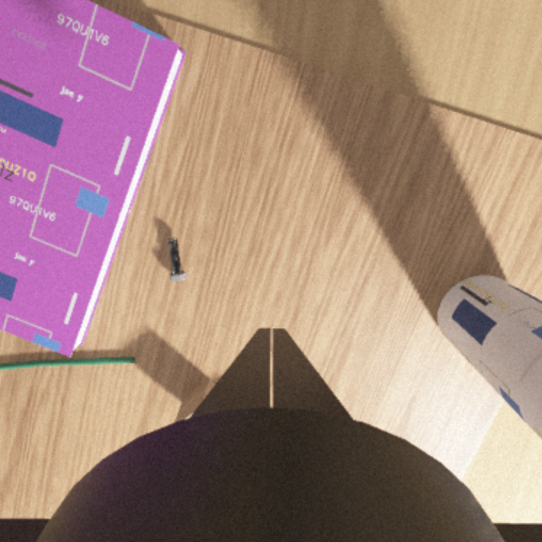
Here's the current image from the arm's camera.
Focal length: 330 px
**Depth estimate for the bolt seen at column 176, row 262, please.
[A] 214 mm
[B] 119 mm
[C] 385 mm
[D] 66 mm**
A

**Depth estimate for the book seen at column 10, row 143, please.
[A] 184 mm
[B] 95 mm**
A

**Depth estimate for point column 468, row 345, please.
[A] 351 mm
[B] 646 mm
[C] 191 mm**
C

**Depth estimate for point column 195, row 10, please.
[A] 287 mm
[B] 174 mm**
B

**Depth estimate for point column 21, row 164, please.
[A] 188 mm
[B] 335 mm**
A

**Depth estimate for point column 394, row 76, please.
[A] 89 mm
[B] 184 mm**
B

